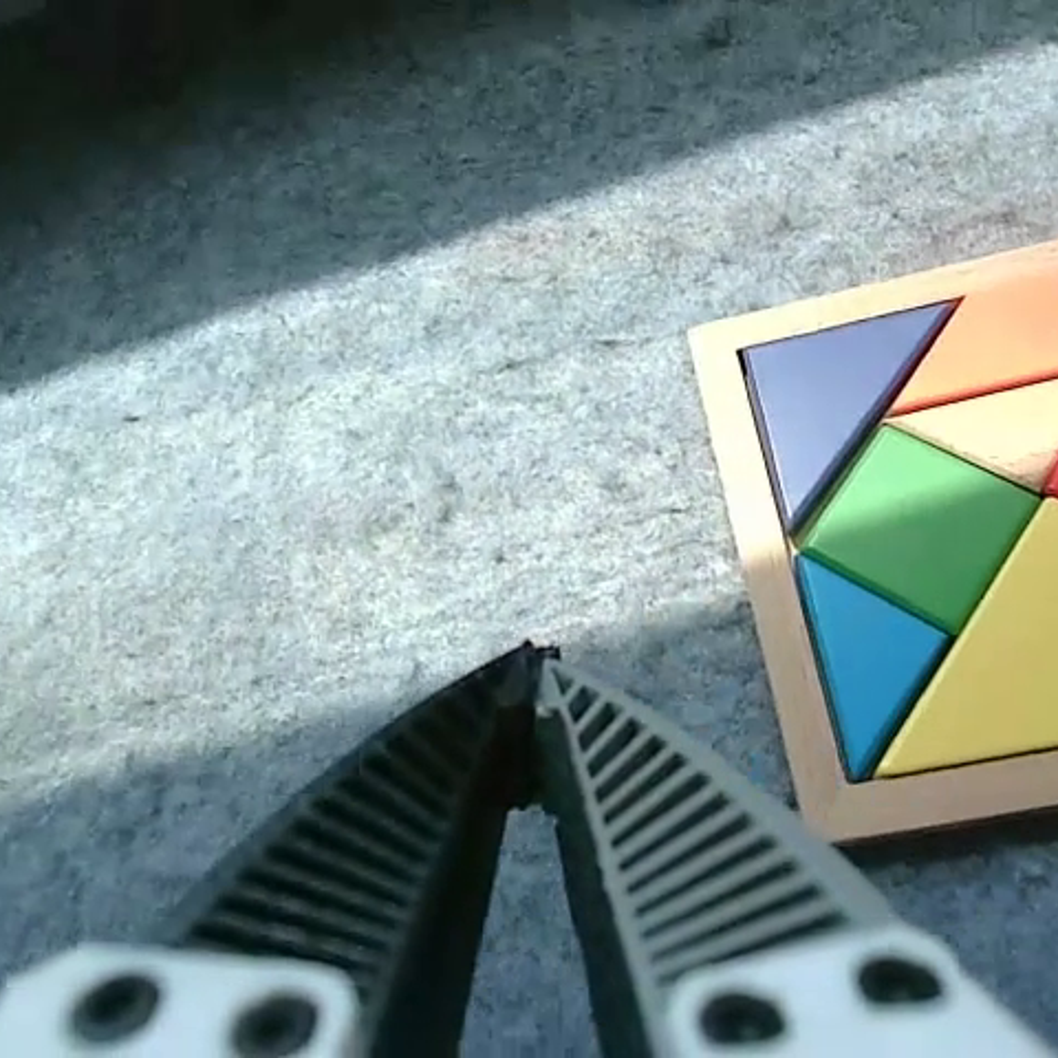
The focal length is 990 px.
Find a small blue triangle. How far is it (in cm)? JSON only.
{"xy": [867, 662], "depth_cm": 20.0}
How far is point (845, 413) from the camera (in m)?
0.228
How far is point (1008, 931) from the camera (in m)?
0.183
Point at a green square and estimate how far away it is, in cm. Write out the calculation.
Pixel: (924, 525)
Endpoints: (845, 482), (999, 568)
Size in pixels = sqrt((999 - 845)**2 + (568 - 482)**2) = 176 px
Actual size ~ 3.6 cm
Depth = focal length * actual size / size in pixels = 990 * 3.6 / 176 = 20.2 cm
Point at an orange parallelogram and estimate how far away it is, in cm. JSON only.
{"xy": [1045, 320], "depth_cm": 22.8}
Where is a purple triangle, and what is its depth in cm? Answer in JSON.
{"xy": [834, 386], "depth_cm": 23.2}
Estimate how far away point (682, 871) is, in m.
0.089
